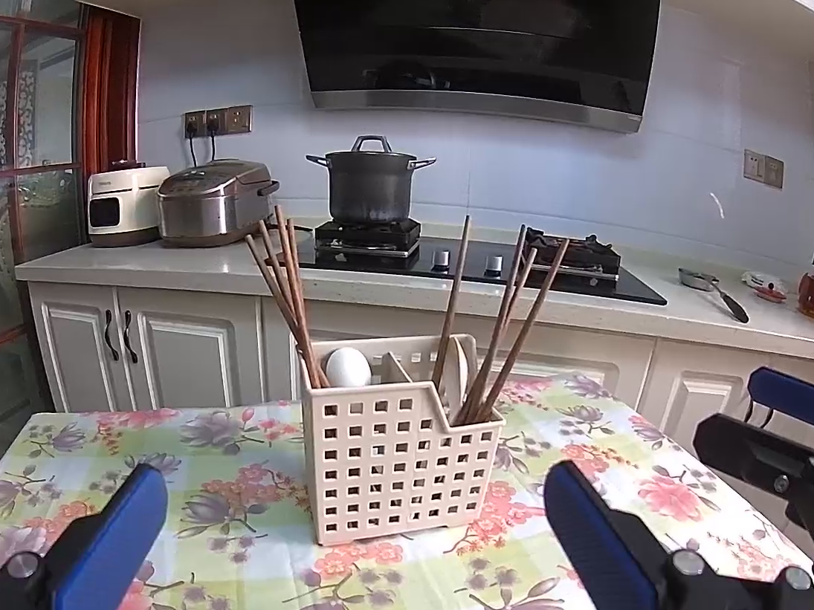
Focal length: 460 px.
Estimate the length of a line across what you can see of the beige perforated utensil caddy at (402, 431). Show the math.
True size: about 16.0 cm
Edge pixels: (395, 337), (411, 530)
Size in pixels = sqrt((411 - 395)^2 + (530 - 337)^2) = 194 px
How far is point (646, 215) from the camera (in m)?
1.108
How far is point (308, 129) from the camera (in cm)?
127.4
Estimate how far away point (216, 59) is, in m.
1.257
